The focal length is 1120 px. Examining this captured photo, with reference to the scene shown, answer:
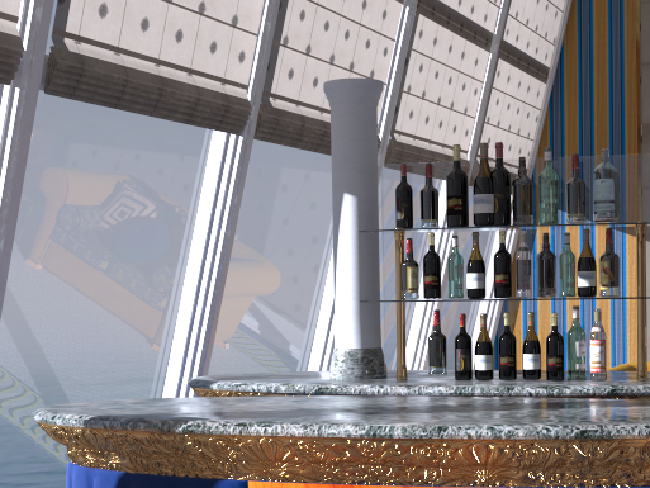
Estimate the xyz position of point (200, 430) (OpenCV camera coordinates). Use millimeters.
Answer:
(-328, 494, 2987)

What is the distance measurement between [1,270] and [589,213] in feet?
7.14

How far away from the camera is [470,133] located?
8.14 m

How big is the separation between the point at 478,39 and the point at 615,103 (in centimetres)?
188

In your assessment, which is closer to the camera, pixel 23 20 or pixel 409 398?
pixel 409 398

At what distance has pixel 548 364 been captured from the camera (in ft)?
13.0

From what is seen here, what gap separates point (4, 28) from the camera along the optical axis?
408 centimetres

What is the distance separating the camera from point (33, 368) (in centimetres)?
2550

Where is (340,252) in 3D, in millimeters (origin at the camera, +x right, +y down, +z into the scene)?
(59, 35, 4284)

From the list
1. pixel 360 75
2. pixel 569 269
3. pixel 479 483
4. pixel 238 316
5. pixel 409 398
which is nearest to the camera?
pixel 479 483

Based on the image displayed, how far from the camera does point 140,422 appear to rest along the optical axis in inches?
122

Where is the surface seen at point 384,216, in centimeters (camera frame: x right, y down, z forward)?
(23, -10, 429)

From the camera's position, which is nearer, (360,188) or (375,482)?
(375,482)

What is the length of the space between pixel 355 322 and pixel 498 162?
2.64 ft

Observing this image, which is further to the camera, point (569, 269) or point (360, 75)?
point (360, 75)

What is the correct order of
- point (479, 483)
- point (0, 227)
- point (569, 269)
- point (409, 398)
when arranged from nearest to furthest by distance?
1. point (479, 483)
2. point (409, 398)
3. point (569, 269)
4. point (0, 227)

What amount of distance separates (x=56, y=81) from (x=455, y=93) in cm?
392

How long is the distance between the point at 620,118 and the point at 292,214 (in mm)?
20341

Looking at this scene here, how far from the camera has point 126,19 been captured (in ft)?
15.2

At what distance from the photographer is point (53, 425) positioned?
10.8 ft

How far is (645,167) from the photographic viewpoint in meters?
4.02

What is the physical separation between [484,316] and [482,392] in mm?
340

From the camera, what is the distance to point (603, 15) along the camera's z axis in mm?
9264
